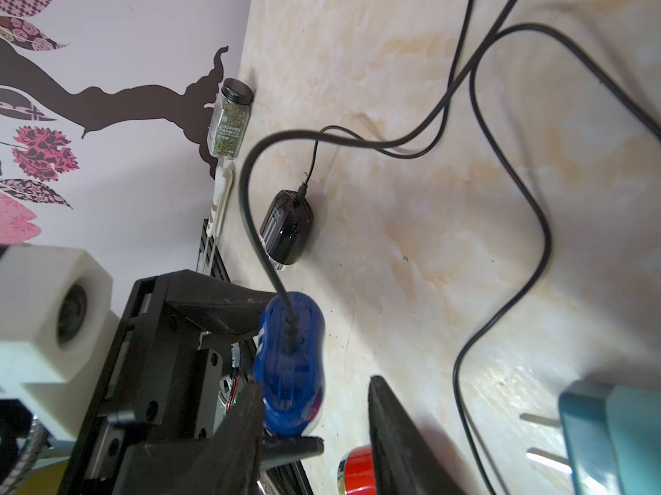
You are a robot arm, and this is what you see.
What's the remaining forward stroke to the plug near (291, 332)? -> ~2.6 cm
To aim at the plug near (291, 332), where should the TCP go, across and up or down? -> left: 1.1 cm, up: 0.1 cm
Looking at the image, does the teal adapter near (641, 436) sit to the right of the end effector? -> yes
